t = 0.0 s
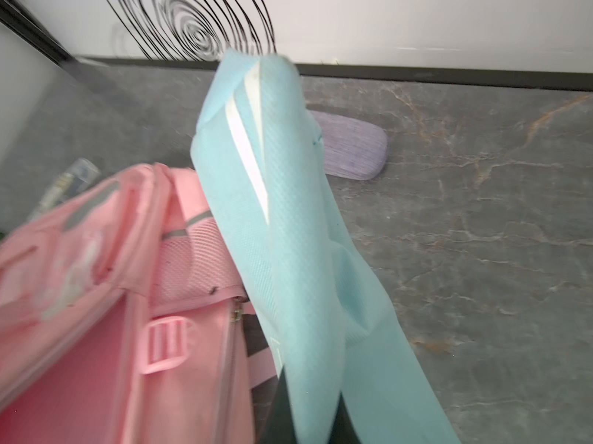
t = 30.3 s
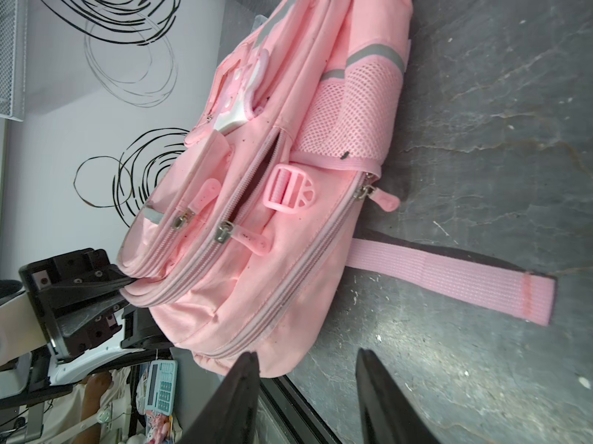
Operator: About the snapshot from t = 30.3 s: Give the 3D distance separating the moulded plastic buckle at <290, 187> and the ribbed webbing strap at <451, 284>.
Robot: Around 0.136 m
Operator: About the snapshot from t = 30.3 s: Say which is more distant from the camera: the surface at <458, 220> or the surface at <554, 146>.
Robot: The surface at <458, 220>
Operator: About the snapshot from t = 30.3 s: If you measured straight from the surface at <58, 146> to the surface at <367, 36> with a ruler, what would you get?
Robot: Around 0.727 m
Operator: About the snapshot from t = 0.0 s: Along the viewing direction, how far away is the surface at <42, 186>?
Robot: Around 0.467 m
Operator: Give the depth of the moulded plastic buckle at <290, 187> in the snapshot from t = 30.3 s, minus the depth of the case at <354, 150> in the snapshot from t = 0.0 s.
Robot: -0.078 m
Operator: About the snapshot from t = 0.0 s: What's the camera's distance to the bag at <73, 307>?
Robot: Around 0.205 m
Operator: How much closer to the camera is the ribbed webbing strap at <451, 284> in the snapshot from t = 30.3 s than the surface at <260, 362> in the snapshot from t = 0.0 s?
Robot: 0.079 m
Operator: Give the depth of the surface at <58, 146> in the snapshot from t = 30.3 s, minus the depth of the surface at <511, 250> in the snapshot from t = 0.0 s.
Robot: 0.367 m
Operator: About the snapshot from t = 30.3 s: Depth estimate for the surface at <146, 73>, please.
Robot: Around 0.653 m
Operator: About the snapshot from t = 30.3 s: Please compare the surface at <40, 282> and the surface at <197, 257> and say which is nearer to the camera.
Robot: The surface at <197, 257>
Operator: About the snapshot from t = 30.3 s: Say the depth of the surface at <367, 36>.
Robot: Around 0.187 m
